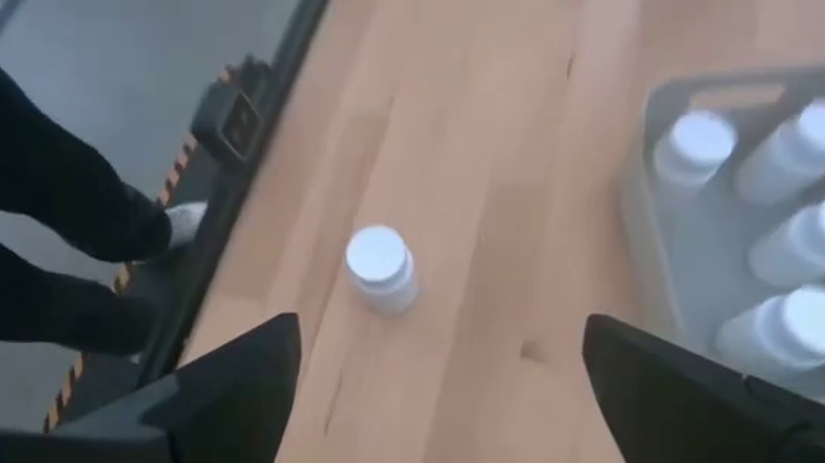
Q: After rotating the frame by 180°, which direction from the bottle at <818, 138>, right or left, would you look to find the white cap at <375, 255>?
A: right
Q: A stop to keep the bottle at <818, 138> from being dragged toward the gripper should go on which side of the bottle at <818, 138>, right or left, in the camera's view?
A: left
